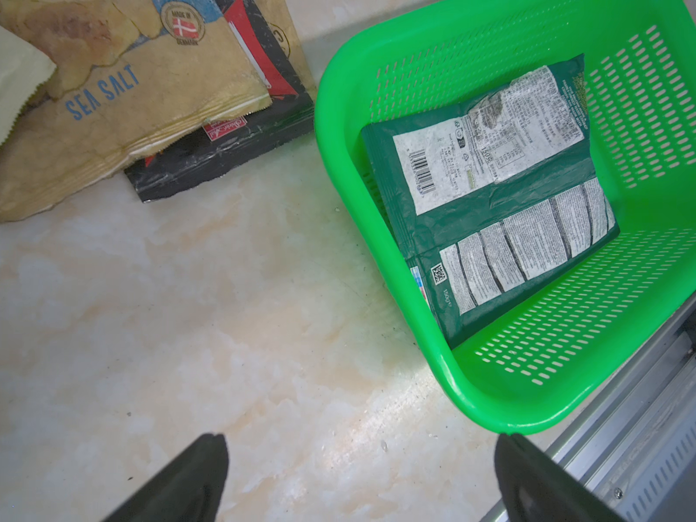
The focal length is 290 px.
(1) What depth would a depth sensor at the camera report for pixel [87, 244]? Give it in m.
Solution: 0.217 meters or so.
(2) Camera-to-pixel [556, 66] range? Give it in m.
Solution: Depth: 0.275 meters.
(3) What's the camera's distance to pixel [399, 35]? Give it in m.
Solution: About 0.188 meters from the camera.
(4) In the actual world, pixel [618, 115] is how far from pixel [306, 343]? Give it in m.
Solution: It comes to 0.394 meters.
